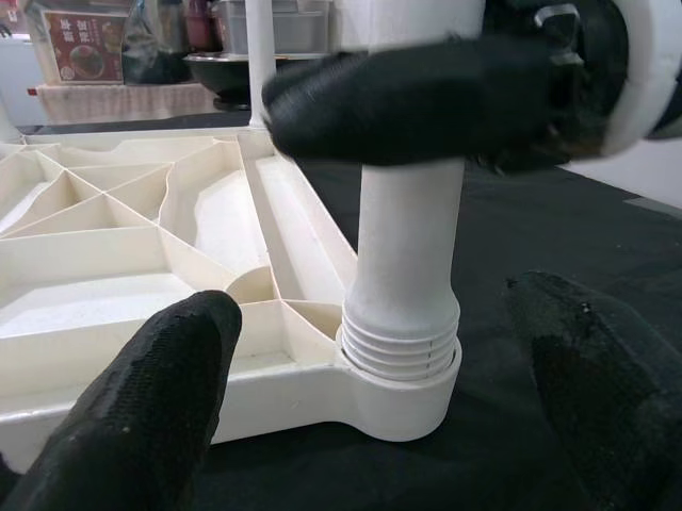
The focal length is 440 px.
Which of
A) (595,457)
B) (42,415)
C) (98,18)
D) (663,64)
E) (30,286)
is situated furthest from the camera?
(98,18)

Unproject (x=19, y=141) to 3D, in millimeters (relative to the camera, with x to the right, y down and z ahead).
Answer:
(-377, -135, 503)

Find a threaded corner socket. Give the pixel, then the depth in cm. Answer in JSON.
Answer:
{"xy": [400, 373], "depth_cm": 17.7}

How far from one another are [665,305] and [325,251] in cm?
23.2

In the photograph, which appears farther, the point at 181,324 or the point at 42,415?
the point at 42,415

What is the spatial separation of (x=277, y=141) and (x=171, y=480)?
0.07 meters

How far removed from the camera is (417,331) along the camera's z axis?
0.17 metres

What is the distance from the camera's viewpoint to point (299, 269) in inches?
11.93

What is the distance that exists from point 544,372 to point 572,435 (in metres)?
0.01

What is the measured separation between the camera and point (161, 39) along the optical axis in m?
1.18

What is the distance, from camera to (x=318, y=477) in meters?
0.17

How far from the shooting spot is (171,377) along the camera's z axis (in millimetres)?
67

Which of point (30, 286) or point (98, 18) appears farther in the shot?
point (98, 18)

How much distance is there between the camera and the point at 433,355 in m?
0.17

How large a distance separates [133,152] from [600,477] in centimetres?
54.9

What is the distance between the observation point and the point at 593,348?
70 mm

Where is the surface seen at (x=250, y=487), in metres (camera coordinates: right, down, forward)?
(-0.035, 0.087, 0.163)

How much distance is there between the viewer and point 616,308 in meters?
0.07
